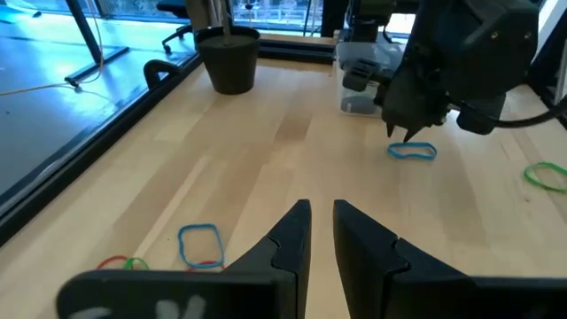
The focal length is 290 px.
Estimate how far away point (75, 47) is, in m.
3.084
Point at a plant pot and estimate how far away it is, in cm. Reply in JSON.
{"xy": [229, 60], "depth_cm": 50.5}
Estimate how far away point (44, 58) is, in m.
2.862
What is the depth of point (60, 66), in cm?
272.6
